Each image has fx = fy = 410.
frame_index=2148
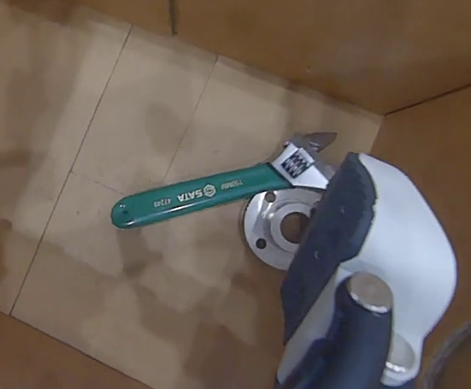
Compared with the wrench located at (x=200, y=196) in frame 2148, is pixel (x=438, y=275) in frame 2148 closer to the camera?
Yes.
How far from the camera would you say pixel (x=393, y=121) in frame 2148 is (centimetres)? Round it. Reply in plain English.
Pixel (x=393, y=121) in frame 2148 is at a depth of 26 cm.
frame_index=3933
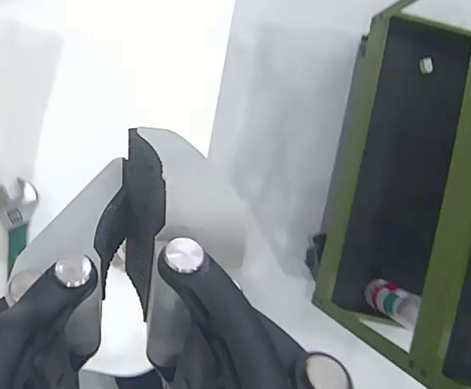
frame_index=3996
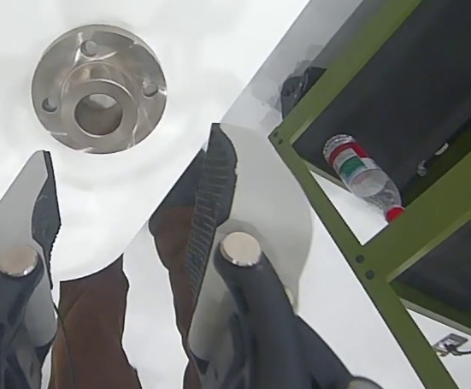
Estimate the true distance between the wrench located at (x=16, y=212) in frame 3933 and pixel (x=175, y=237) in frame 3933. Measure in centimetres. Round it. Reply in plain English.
The estimated distance from pixel (x=175, y=237) in frame 3933 to the wrench located at (x=16, y=212) in frame 3933 is 32 cm.
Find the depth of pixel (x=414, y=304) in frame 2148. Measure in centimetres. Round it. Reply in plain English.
Pixel (x=414, y=304) in frame 2148 sits 9 cm from the camera.
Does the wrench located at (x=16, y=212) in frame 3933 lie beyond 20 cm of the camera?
Yes.
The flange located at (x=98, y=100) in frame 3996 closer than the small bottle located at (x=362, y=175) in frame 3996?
Yes.
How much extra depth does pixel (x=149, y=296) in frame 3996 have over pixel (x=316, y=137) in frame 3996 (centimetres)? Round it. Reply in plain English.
Along the optical axis, pixel (x=149, y=296) in frame 3996 is offset behind pixel (x=316, y=137) in frame 3996 by 38 cm.
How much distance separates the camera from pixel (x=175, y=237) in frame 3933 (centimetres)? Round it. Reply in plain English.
Pixel (x=175, y=237) in frame 3933 has a depth from the camera of 10 cm.
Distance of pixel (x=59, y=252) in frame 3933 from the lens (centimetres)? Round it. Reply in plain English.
Relative to the camera, pixel (x=59, y=252) in frame 3933 sits at a depth of 9 cm.
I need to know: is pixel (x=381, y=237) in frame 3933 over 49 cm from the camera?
Yes.
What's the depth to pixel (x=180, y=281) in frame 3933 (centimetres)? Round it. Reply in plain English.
Relative to the camera, pixel (x=180, y=281) in frame 3933 sits at a depth of 8 cm.
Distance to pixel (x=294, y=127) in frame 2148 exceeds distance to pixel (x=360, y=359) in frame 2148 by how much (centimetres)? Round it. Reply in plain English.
Relative to the camera, pixel (x=294, y=127) in frame 2148 is deeper than pixel (x=360, y=359) in frame 2148 by 20 cm.
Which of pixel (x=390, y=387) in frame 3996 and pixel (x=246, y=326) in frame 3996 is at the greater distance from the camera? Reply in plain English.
When pixel (x=390, y=387) in frame 3996 and pixel (x=246, y=326) in frame 3996 are compared by camera distance, the farther is pixel (x=390, y=387) in frame 3996.
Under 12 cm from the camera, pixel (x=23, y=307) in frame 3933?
Yes.
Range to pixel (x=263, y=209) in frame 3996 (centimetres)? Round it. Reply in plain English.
Along the camera's viewing axis, pixel (x=263, y=209) in frame 3996 is 10 cm out.
